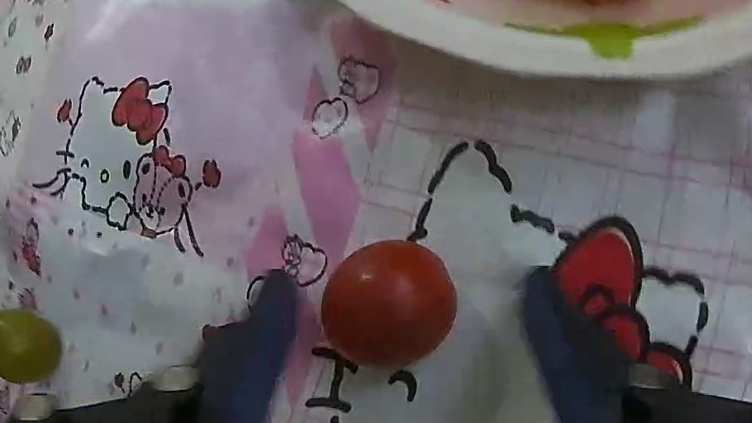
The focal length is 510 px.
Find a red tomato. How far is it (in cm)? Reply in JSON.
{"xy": [391, 301], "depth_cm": 11.1}
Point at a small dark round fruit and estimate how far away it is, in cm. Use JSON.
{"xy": [24, 349], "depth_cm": 13.4}
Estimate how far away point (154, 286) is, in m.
0.143
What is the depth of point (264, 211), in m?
0.144
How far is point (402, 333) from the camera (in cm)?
11.1
